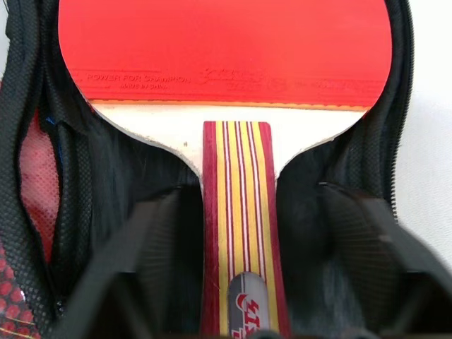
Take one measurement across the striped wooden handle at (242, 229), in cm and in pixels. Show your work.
Physical span: about 2.3 cm
Edge pixels: (205, 229), (276, 229)
Span in the image = 276 - 205 = 71 px
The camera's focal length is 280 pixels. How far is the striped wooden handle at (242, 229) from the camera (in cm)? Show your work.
Distance from the camera = focal length * physical span / span in the image = 280 * 2.3 / 71 = 9.1 cm
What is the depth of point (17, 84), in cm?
10.6
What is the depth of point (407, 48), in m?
0.140
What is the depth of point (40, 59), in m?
0.113
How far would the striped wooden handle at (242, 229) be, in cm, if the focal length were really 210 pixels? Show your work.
Distance from the camera = focal length * physical span / span in the image = 210 * 2.3 / 71 = 6.8 cm
